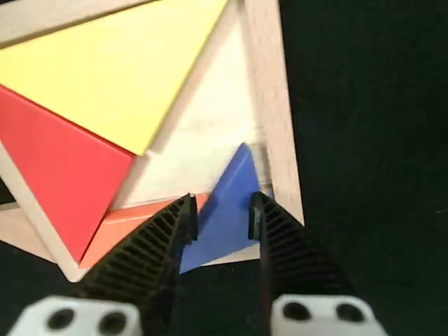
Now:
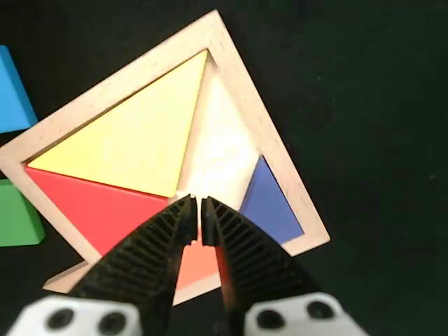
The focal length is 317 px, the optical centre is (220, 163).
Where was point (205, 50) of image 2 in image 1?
out of view
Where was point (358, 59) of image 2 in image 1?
[414, 53]
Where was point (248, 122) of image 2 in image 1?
[259, 90]
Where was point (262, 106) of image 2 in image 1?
[283, 76]
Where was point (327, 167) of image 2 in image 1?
[331, 172]
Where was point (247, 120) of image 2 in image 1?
[259, 88]
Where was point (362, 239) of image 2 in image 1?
[341, 260]
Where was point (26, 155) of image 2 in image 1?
out of view
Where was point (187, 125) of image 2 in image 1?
[185, 71]
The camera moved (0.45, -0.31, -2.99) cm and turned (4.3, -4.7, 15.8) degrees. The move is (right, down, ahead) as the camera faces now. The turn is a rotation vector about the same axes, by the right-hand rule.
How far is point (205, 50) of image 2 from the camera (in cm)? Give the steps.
Match in image 1: out of view, so can't triangulate
Depth ≈ 13.2 cm
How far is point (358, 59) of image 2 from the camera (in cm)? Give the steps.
Match in image 1: (414, 53)
Lens distortion: small
With the camera's turn undone = (414, 53) rotated by (-4.3, 4.7, -15.8) degrees = (409, 21)
Shift in x = 409 − 358 = 51 px
Pixels from centre = 409 − 220 = 189 px
Depth = (focal length × move right − pixels from centre × move ahead) ÷ shift = (317 × 0.45 − 189 × (-2.99)) ÷ 51 = (142.65 − (-565.11)) ÷ 51 = 707.76 ÷ 51 = 13.9 cm
